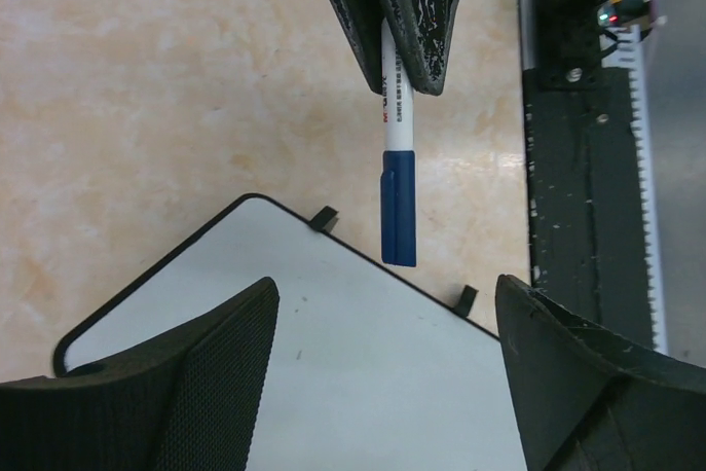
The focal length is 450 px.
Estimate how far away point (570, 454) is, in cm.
8.8
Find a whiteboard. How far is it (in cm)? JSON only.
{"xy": [386, 403], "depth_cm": 28.8}
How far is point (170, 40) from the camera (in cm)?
42.8
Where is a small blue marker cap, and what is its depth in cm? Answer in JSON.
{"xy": [399, 159], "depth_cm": 14.8}
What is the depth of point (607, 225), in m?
0.439
